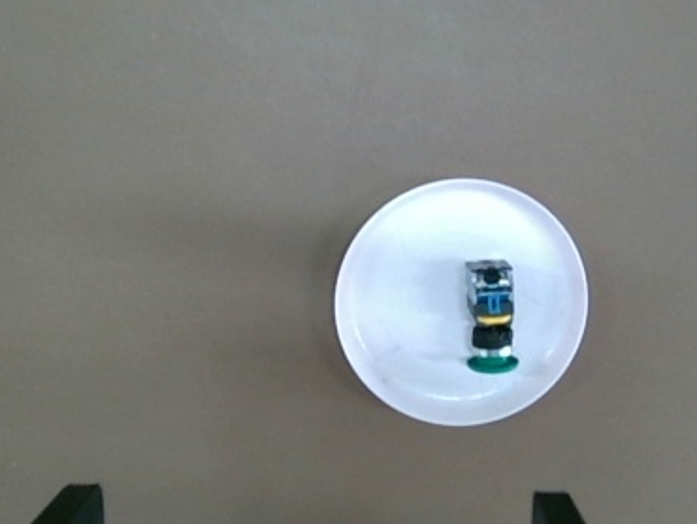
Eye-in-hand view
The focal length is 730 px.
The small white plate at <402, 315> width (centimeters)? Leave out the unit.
18.8
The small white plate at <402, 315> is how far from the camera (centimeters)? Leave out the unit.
55.2
